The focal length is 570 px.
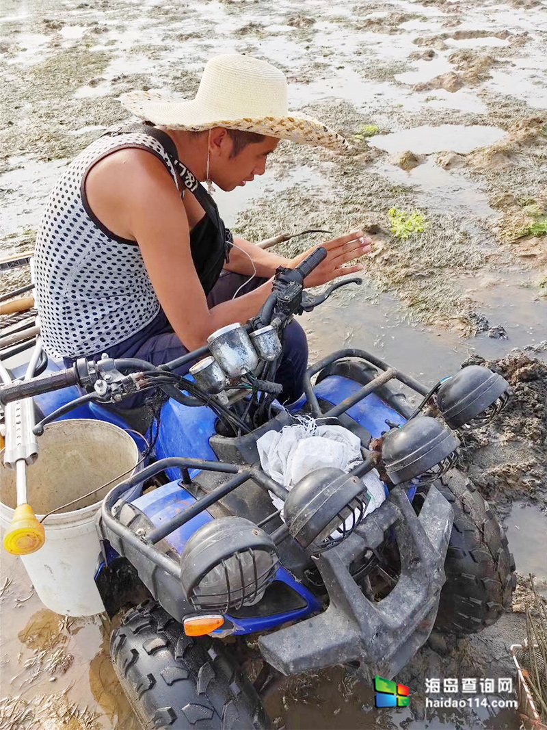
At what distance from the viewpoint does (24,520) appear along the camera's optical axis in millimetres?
1614

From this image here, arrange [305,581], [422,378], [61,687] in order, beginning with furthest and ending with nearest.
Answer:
[422,378] > [61,687] > [305,581]

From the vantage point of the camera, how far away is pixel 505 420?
10.2 feet

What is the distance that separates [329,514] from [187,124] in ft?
4.58

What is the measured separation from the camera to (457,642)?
2.23 metres

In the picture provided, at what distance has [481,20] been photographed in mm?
10359

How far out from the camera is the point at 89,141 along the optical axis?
682cm

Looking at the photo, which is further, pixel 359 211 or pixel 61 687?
pixel 359 211

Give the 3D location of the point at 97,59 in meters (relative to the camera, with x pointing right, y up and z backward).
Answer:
(-3.16, 5.49, -10.24)

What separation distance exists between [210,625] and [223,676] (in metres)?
0.44

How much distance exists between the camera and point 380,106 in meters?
7.16

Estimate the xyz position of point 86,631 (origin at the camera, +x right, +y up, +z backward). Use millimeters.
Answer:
(-819, -1164, -2498)

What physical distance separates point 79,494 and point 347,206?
366 centimetres

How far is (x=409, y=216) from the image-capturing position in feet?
16.1

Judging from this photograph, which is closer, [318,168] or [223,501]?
[223,501]

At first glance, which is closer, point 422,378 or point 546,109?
point 422,378

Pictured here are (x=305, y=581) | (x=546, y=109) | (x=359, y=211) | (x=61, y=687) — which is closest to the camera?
(x=305, y=581)

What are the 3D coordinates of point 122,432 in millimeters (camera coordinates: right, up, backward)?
(-589, -261, -2221)

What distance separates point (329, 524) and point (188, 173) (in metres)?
1.42

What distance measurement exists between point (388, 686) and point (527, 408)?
1.73 m

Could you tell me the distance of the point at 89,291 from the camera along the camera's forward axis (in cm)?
225

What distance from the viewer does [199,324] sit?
2.09 meters

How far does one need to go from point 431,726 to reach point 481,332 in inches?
96.4
